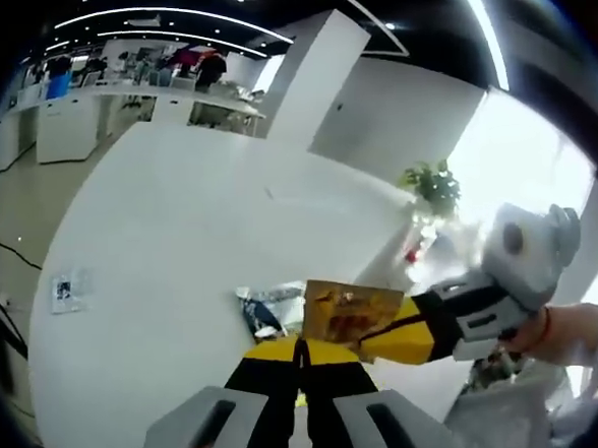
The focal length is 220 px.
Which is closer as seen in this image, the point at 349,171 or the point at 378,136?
the point at 349,171

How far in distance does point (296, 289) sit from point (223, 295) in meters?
0.091

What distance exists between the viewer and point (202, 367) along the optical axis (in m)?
0.136

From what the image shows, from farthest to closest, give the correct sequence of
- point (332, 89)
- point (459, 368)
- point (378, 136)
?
point (378, 136)
point (332, 89)
point (459, 368)

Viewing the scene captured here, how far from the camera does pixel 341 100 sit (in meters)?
3.027

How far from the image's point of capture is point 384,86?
2.718 m

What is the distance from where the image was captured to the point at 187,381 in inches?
4.71

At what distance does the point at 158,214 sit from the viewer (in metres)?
0.242

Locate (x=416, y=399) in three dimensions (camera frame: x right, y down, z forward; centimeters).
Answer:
(15.1, 22.1, 17.4)

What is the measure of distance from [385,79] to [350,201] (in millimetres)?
3332

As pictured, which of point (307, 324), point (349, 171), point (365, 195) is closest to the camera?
point (307, 324)

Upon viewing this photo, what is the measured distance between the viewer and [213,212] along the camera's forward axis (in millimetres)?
296

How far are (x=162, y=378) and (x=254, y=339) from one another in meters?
0.097

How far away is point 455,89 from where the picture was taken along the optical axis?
70.74 inches

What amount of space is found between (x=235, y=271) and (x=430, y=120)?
2959mm

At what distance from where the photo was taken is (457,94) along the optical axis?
178.7 centimetres

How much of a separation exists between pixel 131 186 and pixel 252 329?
0.905ft

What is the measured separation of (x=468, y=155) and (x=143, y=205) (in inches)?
105.94

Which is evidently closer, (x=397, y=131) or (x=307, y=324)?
(x=307, y=324)

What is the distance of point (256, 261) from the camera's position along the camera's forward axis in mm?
262

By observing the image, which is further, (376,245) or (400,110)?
(400,110)

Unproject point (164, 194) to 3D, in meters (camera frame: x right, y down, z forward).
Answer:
(-0.202, -0.047, 0.277)

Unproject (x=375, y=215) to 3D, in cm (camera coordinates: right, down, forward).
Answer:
(22.2, -2.5, 59.6)
